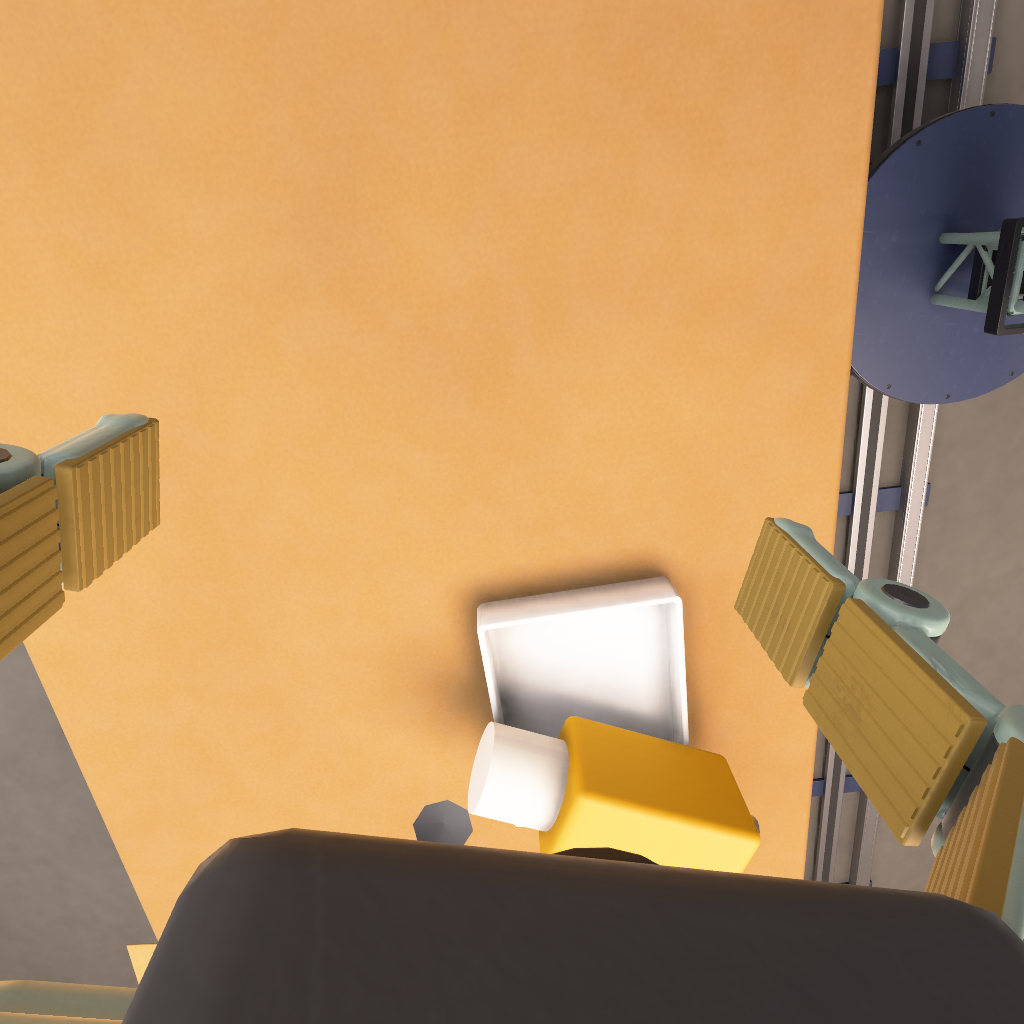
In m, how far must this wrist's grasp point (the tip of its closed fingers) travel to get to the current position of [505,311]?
0.545

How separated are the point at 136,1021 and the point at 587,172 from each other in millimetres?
734

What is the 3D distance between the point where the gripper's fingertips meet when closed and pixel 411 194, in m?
0.557

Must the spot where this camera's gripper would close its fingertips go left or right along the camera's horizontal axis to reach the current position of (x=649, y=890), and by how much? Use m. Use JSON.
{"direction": "right", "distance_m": 0.018}

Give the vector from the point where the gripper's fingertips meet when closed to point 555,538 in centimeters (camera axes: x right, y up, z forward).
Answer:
(6.5, -2.9, 60.7)

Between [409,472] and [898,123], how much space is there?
1.228 metres

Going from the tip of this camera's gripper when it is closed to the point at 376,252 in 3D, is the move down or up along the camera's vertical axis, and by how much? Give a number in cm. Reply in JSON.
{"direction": "up", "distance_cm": 25.9}

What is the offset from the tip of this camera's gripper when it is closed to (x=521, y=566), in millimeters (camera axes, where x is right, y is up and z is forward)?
(25, -64, 619)

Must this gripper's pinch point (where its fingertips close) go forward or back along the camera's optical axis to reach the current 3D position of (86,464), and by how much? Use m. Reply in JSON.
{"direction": "back", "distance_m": 0.049}

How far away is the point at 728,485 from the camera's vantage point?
79.7cm

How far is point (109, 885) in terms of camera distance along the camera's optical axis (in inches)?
78.62

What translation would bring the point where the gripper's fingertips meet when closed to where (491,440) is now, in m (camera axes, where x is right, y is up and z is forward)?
(-0.010, 0.081, 0.556)

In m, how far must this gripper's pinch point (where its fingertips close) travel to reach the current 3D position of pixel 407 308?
0.548

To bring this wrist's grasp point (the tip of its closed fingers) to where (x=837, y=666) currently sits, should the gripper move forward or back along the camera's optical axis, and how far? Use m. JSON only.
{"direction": "back", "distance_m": 0.042}

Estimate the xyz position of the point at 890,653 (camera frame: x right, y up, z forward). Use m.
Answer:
(0.080, -0.030, 0.145)

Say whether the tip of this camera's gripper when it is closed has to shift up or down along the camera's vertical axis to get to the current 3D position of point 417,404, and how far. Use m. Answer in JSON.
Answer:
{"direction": "up", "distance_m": 0.118}

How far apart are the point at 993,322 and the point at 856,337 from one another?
0.735 ft

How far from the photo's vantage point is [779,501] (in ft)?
2.652

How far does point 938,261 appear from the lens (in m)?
1.185

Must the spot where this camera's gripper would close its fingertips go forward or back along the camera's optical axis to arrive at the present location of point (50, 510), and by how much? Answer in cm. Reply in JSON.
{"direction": "back", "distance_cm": 6.0}
